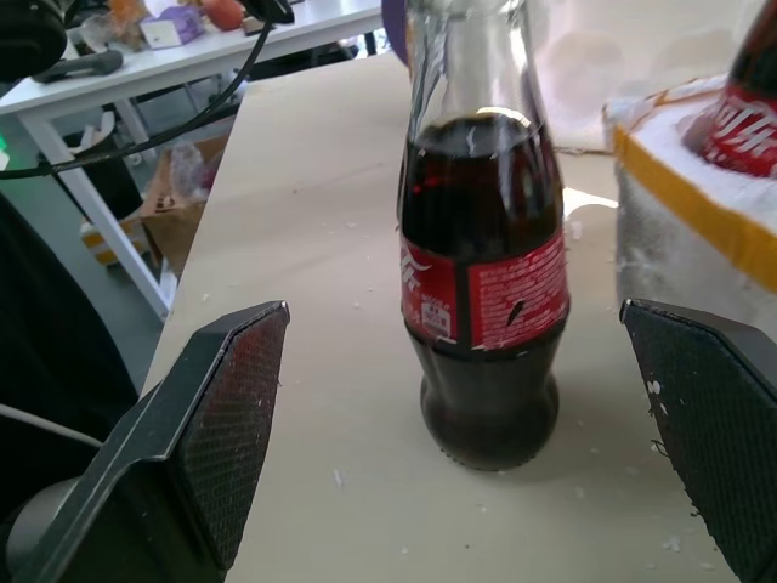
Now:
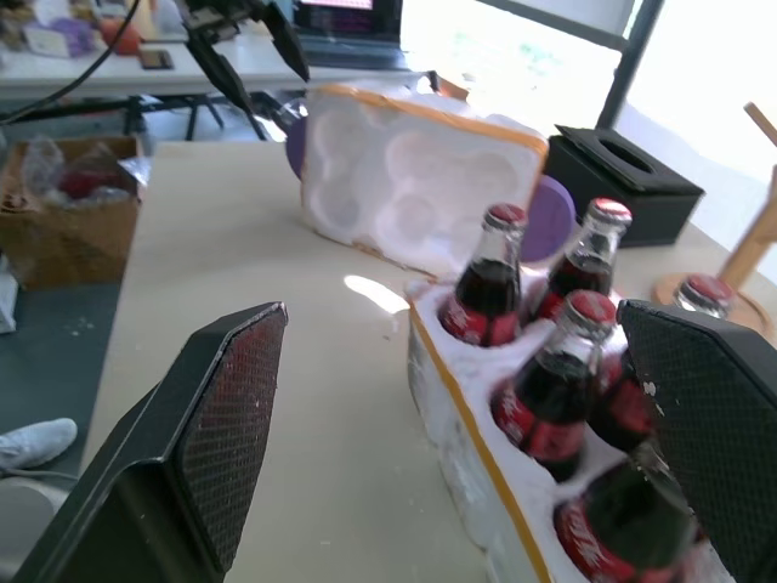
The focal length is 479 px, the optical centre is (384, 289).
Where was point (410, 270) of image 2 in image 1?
[586, 154]
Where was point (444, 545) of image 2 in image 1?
out of view
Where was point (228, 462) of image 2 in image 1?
on the gripper
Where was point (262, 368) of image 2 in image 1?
on the gripper
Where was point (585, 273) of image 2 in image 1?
out of view
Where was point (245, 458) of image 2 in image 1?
on the gripper
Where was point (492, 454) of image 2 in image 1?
out of view
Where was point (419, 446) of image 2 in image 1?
hidden
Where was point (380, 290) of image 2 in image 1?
hidden
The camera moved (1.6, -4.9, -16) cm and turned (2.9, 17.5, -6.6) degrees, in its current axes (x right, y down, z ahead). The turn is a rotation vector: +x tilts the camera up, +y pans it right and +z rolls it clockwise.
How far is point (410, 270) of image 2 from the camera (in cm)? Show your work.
Same point in image 1: (586, 154)
Lens distortion: small
Corrected for the turn = (586, 154) rotated by (-2.9, -17.5, 6.6) degrees = (439, 203)
Parallax in y = 203 - 270 = -67 px
Pixels from centre = 203 - 289 = -86 px
Depth = (focal length · move down - pixels from centre · move ahead) / parallax = (479 · (-4.9) - (-86) · (-16)) / (-67) = (-2347.1 - 1376) / (-67) = -3723.1 / (-67) = 55.6 cm
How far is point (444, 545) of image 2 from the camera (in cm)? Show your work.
Same point in image 1: out of view, so can't triangulate
Depth by eye ≈ 32.1 cm
